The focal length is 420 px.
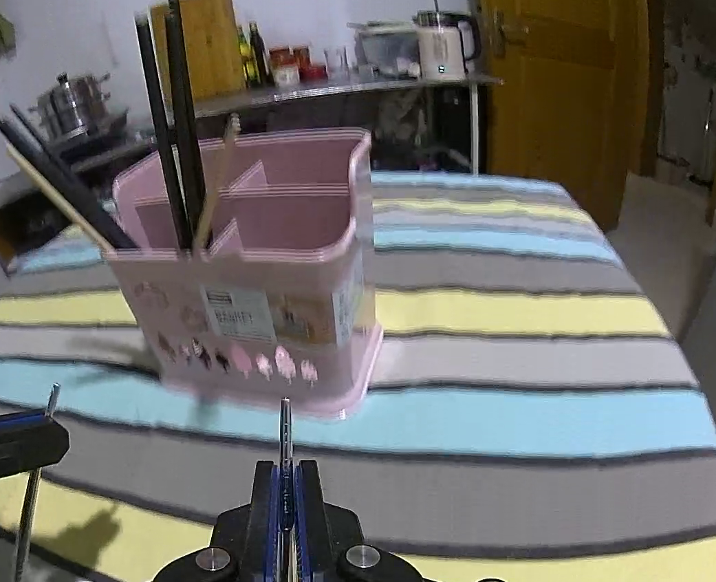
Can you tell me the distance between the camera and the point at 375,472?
0.679 ft

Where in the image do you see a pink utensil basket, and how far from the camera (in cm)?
(271, 313), 20.4 cm

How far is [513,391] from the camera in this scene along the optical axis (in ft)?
0.80

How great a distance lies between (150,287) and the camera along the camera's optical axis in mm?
215

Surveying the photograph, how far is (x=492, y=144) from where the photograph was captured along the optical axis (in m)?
1.48

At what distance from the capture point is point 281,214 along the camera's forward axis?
22.1cm

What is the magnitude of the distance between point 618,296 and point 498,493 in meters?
0.21

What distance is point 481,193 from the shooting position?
0.51m

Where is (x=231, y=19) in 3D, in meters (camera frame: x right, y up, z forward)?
(-0.397, 1.025, 1.280)

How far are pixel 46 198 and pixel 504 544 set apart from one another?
161.3 centimetres

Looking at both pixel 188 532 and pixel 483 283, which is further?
pixel 483 283

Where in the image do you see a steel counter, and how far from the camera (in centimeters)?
[326,89], 117.9 centimeters

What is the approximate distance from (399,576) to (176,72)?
168 mm

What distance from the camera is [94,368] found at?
282 mm

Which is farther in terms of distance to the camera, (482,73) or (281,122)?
(281,122)

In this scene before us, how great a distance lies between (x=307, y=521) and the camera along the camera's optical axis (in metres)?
0.08

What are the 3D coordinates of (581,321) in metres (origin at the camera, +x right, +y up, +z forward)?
(0.169, -0.015, 0.287)

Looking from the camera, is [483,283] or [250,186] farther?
[483,283]

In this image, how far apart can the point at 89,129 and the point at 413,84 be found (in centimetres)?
100.6
